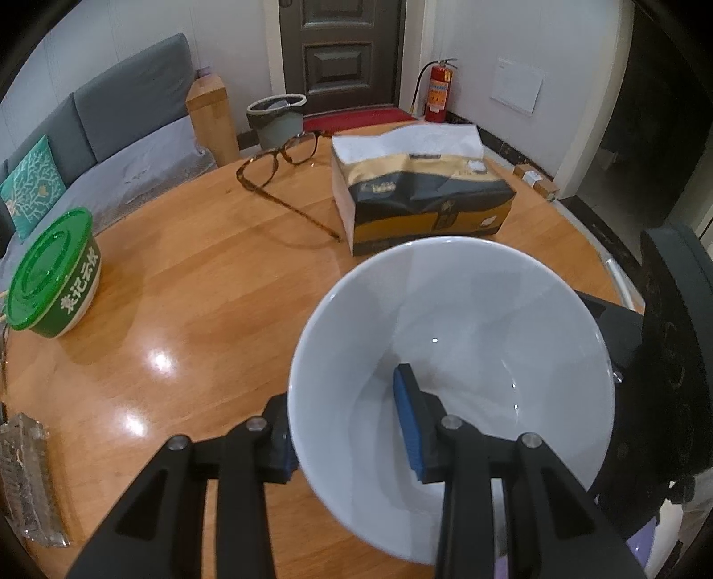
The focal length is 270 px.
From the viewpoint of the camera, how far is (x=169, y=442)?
63 millimetres

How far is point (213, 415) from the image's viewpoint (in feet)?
0.532

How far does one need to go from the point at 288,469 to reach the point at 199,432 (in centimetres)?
13.1

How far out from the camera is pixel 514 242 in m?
0.257

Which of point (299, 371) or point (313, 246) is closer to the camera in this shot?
point (299, 371)

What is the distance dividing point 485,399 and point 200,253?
0.274m

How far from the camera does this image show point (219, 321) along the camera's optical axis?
0.203 m

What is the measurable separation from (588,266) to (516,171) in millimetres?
1249

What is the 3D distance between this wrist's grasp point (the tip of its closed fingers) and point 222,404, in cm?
10.8

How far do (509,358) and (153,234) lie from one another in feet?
1.227

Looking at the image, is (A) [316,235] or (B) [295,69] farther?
(B) [295,69]

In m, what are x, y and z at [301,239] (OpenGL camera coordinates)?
(-0.051, 0.058, -0.251)

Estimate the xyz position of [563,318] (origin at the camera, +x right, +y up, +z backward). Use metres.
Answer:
(0.090, -0.007, -0.094)

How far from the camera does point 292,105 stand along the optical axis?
3.045ft

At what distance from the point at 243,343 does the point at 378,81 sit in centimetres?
208.6

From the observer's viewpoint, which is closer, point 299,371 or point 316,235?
point 299,371

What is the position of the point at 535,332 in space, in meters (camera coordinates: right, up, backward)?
(0.085, -0.015, -0.108)

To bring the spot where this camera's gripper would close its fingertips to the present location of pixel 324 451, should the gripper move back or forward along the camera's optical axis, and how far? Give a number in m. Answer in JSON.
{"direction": "back", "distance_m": 0.047}

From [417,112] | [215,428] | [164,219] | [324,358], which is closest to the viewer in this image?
[324,358]

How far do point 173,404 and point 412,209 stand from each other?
0.779 ft

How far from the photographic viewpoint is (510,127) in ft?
3.824

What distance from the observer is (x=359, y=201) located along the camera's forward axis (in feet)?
0.615

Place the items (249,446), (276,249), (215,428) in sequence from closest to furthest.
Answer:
(249,446) < (215,428) < (276,249)

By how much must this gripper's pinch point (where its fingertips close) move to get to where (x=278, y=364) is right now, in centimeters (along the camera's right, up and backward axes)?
(-5.5, -1.0, -5.5)

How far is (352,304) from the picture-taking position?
0.347 ft

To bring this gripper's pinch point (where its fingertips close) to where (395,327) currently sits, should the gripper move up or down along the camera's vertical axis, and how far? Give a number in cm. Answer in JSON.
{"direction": "up", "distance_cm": 2.2}

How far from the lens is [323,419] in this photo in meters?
0.093
